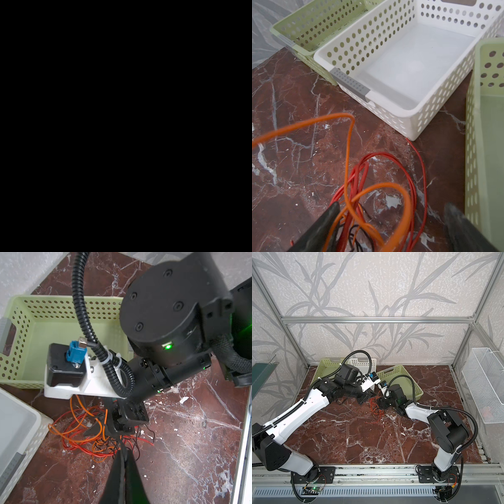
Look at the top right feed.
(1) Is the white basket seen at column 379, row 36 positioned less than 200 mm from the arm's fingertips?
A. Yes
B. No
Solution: B. No
